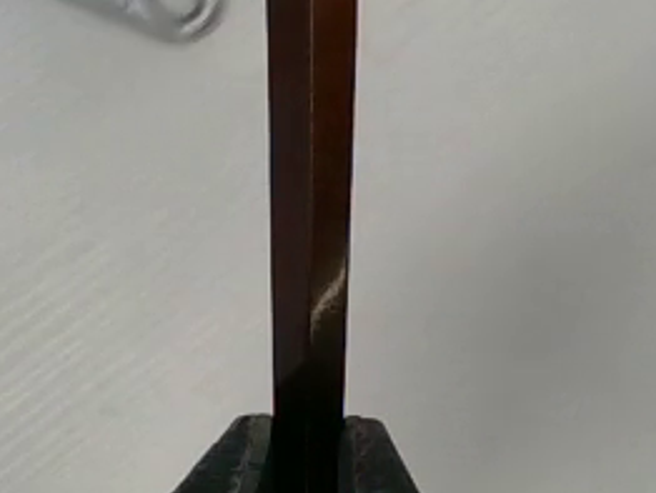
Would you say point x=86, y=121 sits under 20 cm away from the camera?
No.

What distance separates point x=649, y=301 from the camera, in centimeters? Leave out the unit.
33.1

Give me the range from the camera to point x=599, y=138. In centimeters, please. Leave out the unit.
32.2

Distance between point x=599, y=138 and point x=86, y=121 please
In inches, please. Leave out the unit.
6.4

